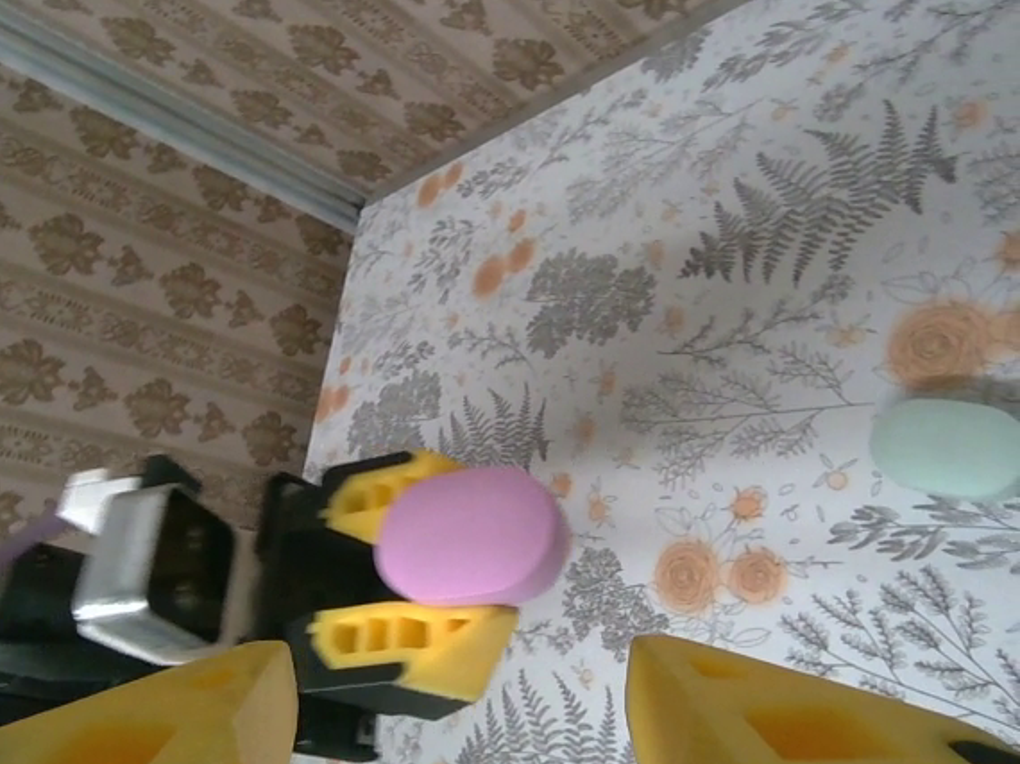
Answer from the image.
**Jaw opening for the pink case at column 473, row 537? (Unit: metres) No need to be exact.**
0.04 metres

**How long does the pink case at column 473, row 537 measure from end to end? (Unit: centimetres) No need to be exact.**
6 centimetres

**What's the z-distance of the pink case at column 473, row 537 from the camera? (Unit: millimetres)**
208 millimetres

